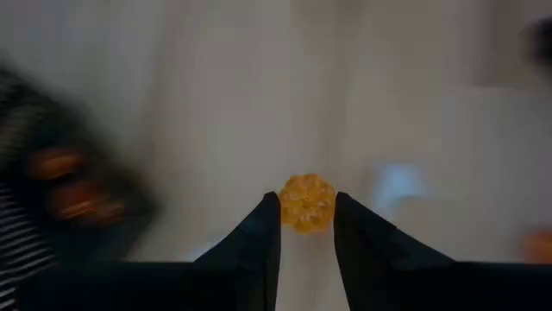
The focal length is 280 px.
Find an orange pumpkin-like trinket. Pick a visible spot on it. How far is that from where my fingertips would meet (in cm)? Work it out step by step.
Where the fingertips would meet: at (304, 204), depth ≈ 10.9 cm
Orange pumpkin-like trinket: at (307, 201), depth ≈ 10.1 cm
Forward = object depth − fingertip depth = 10.1 − 10.9 = -0.8 cm
Right of the fingertips ≈ 0.0 cm
Down from the fingertips ≈ -0.2 cm
Total distance = √(forward² + right² + down²) = √((-0.8)² + 0.0² + (-0.2)²) = 0.8 cm
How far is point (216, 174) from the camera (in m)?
0.18
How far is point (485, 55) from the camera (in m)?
0.15
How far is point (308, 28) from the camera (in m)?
0.18
